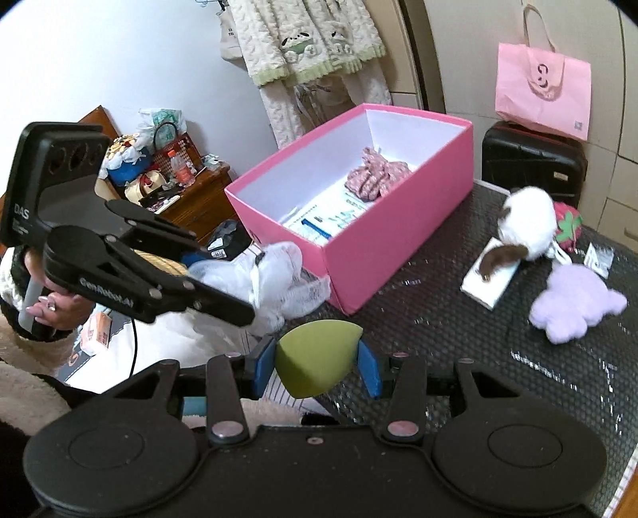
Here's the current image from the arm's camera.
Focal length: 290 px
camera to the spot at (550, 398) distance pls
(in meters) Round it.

It's about 0.19 m away.

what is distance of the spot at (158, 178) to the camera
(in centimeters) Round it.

113 cm.

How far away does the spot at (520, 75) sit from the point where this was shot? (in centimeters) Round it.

It's about 57 cm away.

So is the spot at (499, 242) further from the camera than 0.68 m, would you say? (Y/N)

N

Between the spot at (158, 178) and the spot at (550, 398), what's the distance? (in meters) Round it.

Straight line: 1.41 m.

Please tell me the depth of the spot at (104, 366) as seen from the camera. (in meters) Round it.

Roughly 0.71 m from the viewpoint.

